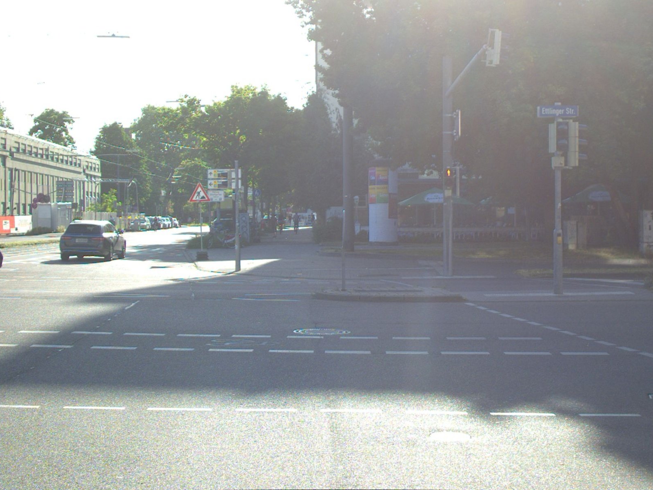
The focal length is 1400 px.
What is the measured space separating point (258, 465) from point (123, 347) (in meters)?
7.86

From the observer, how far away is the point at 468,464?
9104 millimetres

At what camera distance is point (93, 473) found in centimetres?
861

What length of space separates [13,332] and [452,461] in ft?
33.8

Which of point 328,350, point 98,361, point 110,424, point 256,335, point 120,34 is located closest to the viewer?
point 110,424

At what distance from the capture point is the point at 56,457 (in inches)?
359

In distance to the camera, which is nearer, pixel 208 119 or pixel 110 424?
pixel 110 424

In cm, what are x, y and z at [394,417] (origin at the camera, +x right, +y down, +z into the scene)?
(55, 138, 1125)

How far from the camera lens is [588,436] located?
34.4 ft

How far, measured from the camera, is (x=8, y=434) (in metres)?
10.0

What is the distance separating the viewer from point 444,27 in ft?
148

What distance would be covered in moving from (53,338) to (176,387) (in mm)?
4903

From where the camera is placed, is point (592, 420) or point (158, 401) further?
point (158, 401)

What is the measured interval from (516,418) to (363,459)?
2.41 metres

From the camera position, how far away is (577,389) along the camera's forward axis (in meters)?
13.4

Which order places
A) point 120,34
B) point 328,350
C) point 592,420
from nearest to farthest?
point 592,420 < point 328,350 < point 120,34

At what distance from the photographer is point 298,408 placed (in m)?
11.7

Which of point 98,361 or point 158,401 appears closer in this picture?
point 158,401

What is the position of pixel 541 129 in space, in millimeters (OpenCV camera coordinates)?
(7377, -3935, 47910)

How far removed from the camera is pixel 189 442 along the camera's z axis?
32.1 feet

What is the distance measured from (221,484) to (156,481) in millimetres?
402

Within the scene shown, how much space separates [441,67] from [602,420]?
1330 inches

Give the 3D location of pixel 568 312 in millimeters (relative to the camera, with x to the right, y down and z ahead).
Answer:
(3814, 1064, 22062)
